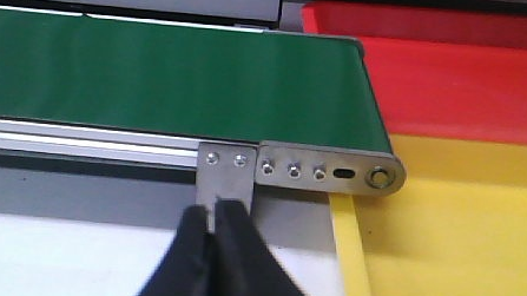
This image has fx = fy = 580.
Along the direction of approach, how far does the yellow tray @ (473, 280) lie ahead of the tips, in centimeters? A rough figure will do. 17 centimeters
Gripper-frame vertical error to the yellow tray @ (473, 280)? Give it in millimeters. 145 millimeters down
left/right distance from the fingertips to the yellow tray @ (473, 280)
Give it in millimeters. 145 millimeters to the right
